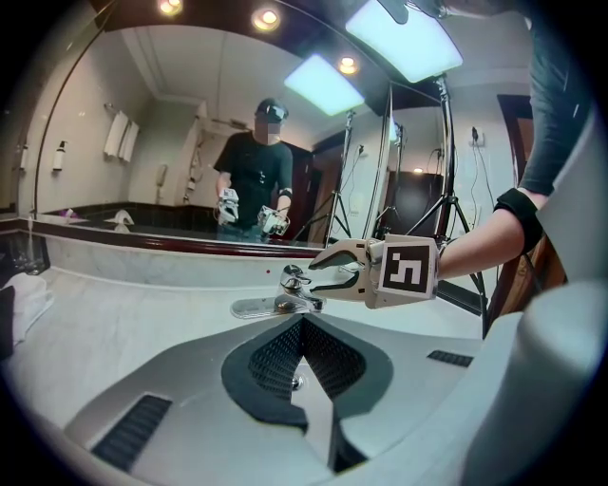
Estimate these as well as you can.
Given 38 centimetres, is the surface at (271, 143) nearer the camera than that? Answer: no
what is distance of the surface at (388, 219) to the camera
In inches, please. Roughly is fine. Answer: 33 inches
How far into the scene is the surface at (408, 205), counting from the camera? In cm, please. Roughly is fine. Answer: 77 centimetres
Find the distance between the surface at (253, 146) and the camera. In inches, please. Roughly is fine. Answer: 33 inches
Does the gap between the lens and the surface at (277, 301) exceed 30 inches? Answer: no
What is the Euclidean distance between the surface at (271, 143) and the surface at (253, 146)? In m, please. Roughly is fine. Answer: 0.13 metres
